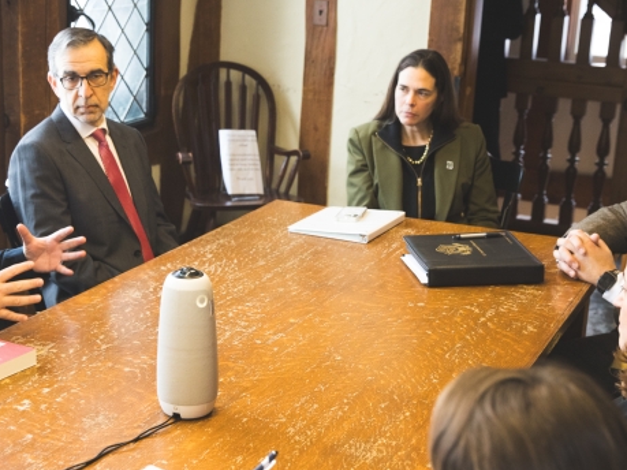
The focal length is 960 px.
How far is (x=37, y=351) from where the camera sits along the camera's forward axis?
2.01 meters

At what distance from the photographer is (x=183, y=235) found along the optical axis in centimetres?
487

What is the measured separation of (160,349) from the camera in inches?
67.1

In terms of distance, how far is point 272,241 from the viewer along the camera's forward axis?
9.61 ft

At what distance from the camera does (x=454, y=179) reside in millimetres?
3554

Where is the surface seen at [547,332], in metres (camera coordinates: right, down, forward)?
(0.54, 0.23, 2.27)

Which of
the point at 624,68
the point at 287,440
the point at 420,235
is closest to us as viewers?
the point at 287,440

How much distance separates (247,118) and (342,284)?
245 cm

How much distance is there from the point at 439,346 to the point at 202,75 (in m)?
2.88

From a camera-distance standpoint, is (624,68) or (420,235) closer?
(420,235)

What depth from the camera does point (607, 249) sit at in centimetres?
272

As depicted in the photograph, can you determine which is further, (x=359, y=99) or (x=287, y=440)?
(x=359, y=99)

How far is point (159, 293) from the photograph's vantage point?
2.40m

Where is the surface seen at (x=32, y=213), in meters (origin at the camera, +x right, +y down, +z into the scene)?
(-0.84, -0.06, 2.83)

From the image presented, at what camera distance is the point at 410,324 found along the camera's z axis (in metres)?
2.28

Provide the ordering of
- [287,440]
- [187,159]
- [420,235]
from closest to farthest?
1. [287,440]
2. [420,235]
3. [187,159]

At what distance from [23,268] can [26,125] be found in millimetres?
1655

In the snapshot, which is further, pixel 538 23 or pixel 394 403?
pixel 538 23

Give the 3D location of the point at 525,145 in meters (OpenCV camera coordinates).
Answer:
(1.30, -0.55, 5.99)

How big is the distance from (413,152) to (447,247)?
901mm

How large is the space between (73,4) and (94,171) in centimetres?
122

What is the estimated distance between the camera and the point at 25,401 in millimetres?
1773

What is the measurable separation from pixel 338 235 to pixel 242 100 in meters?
1.95
